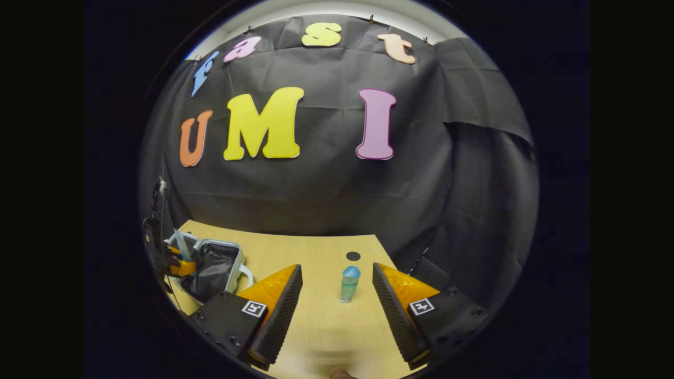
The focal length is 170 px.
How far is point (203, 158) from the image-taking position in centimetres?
59.4

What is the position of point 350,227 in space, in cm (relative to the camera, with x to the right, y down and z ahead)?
(4.7, 18.4, 73.7)

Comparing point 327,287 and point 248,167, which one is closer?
point 327,287

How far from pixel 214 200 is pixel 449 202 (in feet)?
4.06

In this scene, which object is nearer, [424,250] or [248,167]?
[248,167]

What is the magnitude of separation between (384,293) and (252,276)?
0.50 m

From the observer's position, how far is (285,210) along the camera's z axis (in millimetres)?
678

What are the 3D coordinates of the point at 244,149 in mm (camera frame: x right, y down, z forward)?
(-407, -205, 599)

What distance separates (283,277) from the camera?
111 mm

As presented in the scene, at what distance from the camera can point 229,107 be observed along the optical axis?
0.53 m

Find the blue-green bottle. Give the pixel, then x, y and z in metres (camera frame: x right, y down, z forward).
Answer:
(349, 283), at (0.022, 0.245, 0.335)

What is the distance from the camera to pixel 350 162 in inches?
24.90

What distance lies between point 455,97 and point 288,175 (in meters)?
0.95

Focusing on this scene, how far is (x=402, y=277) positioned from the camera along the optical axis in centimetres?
10.8

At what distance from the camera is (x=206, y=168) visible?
2.002 feet

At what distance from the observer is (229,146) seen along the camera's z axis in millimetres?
587

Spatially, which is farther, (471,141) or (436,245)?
(436,245)

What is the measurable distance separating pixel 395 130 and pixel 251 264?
827 mm
